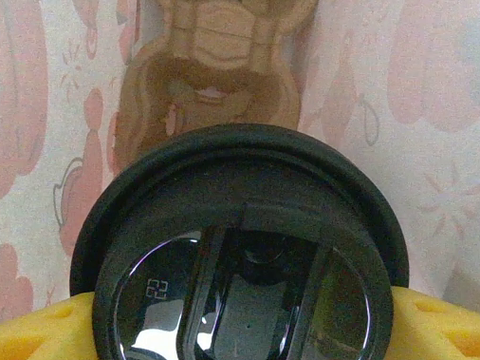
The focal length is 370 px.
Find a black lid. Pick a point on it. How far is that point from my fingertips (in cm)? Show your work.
Where the fingertips would meet: at (243, 311), depth ≈ 9.3 cm
Black lid: at (241, 255), depth ≈ 7.7 cm
Forward = object depth - fingertip depth = 7.7 - 9.3 = -1.6 cm
Right of the fingertips ≈ -0.1 cm
Down from the fingertips ≈ -1.8 cm
Total distance = √(forward² + right² + down²) = √((-1.6)² + (-0.1)² + (-1.8)²) = 2.4 cm
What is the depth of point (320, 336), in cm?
8.4
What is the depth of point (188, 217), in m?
0.072
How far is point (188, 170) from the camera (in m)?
0.087
